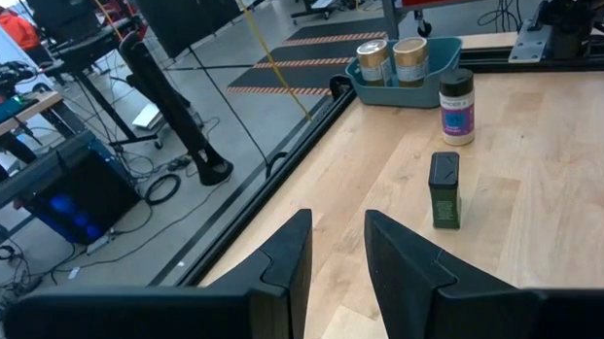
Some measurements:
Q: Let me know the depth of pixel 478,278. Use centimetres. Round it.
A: 6 cm
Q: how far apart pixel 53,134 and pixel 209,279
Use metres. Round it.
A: 2.60 m
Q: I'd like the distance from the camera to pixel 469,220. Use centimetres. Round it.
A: 39 cm
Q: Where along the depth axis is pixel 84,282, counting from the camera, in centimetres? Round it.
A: 185 cm
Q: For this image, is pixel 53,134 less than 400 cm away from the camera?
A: Yes
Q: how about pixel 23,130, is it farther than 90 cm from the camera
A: Yes
